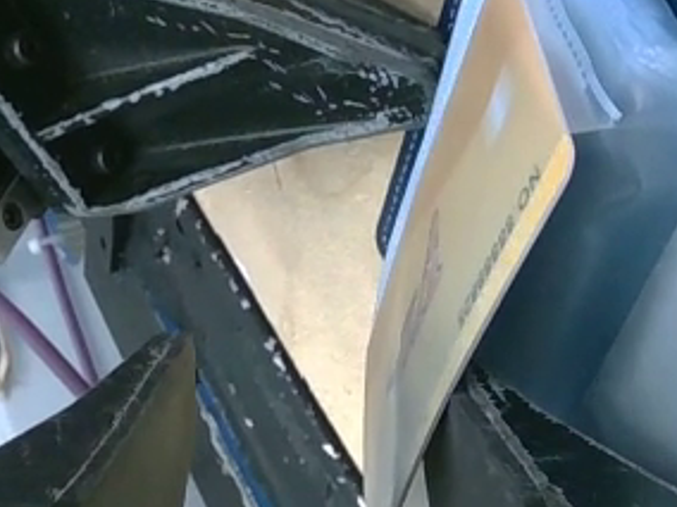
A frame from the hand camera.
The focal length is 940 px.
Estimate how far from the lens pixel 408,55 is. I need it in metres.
About 0.169 metres.
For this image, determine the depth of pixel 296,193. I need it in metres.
About 0.257 metres.
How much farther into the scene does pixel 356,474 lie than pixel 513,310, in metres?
About 0.124 metres.
